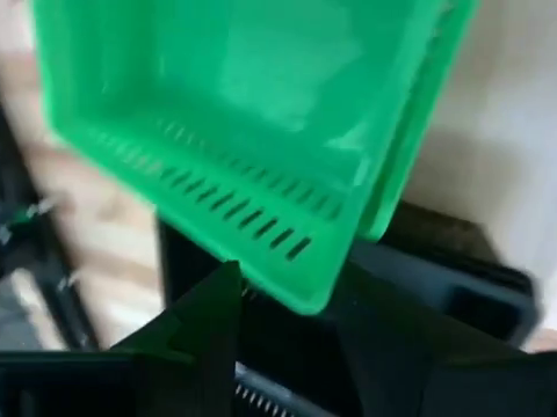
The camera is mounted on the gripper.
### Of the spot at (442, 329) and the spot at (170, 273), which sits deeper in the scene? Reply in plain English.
The spot at (170, 273) is the more distant one.

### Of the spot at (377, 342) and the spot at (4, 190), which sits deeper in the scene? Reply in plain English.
The spot at (4, 190) is the more distant one.

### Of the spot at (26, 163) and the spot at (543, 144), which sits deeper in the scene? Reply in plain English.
The spot at (26, 163) is the more distant one.

